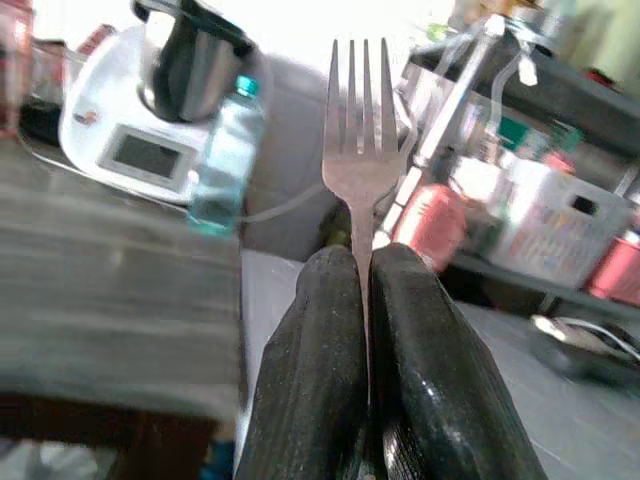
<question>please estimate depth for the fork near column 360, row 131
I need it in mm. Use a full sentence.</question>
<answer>The distance from the camera to the fork near column 360, row 131 comes out to 124 mm.</answer>
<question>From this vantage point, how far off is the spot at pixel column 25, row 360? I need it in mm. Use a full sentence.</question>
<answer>The image puts the spot at pixel column 25, row 360 at a depth of 267 mm.</answer>
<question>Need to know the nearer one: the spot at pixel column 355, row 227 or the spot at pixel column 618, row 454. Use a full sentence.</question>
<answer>Comparing the spot at pixel column 355, row 227 with the spot at pixel column 618, row 454, the nearer to the camera is the spot at pixel column 355, row 227.</answer>
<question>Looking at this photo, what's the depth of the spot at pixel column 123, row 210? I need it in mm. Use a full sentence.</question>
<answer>As far as I can tell, the spot at pixel column 123, row 210 is 570 mm from the camera.</answer>
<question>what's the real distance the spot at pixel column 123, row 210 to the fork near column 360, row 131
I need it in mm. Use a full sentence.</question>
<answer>The estimated distance from the fork near column 360, row 131 to the spot at pixel column 123, row 210 is 534 mm.</answer>
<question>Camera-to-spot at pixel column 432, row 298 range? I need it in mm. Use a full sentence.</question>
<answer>Looking through the camera, the spot at pixel column 432, row 298 is about 69 mm away.</answer>
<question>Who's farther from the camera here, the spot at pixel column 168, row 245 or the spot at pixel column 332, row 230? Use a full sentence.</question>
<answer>In terms of distance to the camera, between the spot at pixel column 168, row 245 and the spot at pixel column 332, row 230 the larger belongs to the spot at pixel column 332, row 230.</answer>
